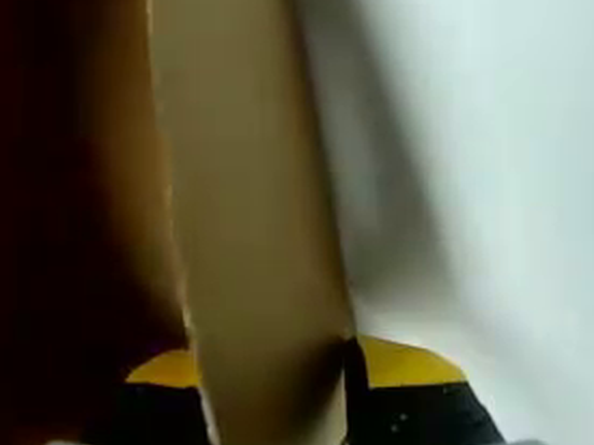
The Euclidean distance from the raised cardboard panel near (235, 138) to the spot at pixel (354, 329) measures 82 mm.
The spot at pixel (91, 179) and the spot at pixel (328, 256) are 107 mm apart.
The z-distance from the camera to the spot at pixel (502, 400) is 126 mm.
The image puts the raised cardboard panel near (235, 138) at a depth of 85 mm.
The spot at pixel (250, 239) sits 86 mm from the camera.
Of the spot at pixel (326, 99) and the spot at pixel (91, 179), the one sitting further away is the spot at pixel (91, 179).
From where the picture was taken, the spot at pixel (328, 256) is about 131 mm away.
